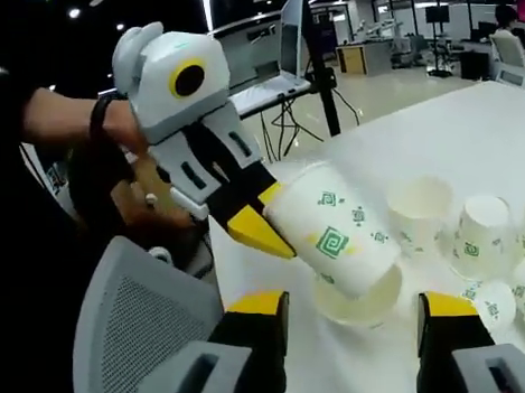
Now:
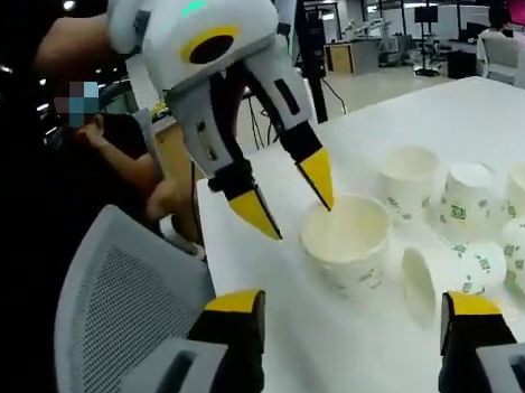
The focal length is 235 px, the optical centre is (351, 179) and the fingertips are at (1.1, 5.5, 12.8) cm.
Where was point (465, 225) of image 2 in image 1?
[477, 261]
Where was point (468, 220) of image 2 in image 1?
[481, 257]
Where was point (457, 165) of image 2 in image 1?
[472, 198]
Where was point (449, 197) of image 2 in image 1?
[463, 234]
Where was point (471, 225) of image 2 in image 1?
[484, 262]
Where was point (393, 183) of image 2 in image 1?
[405, 219]
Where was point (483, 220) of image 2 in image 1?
[496, 256]
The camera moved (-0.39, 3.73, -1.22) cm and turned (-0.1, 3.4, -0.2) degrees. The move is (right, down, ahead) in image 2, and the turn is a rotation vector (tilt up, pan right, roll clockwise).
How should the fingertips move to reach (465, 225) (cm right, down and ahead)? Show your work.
Match in image 1: (477, 261)
Lens distortion: too large to triangulate
Depth ≈ 23.4 cm
Right of the camera ≈ 12.5 cm
Down from the camera ≈ 5.1 cm
Offset = (right, down, depth) - fingertips = (12.5, 5.1, 23.4) - (1.1, 5.5, 12.8) = (11.4, -0.4, 10.6) cm
If I closed now, would that point be between the fingertips? no
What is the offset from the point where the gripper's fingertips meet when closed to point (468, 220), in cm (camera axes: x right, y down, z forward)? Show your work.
Match in image 1: (481, 257)
Lens distortion: too large to triangulate
Depth ≈ 22.9 cm
Right of the camera ≈ 12.6 cm
Down from the camera ≈ 4.4 cm
Offset = (right, down, depth) - fingertips = (12.6, 4.4, 22.9) - (1.1, 5.5, 12.8) = (11.5, -1.1, 10.1) cm
If I closed now, would that point be between the fingertips? no
